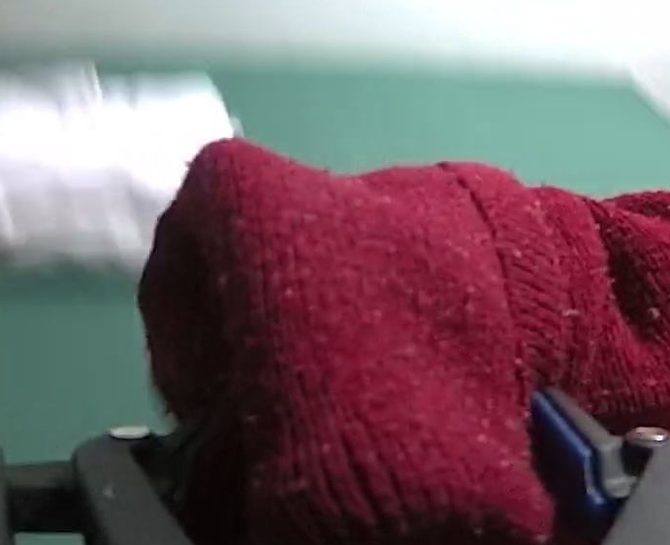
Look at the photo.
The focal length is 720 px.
Query: The point at (43, 413) further away than the point at (451, 42)? Answer yes or no.
Result: no
Query: distance the point at (436, 95) and the point at (451, 42)
Use a full sentence.
Result: distance from the point at (436, 95) to the point at (451, 42) is roughly 9.6 centimeters
Query: How far is the point at (347, 6) from me, looking through this camera? Use a full sentence.
Result: The z-distance from the camera to the point at (347, 6) is 64.3 centimeters.
Query: What distance is the point at (436, 95) from the camera at? Use a full sentence.
Result: The point at (436, 95) sits 63.9 centimeters from the camera.
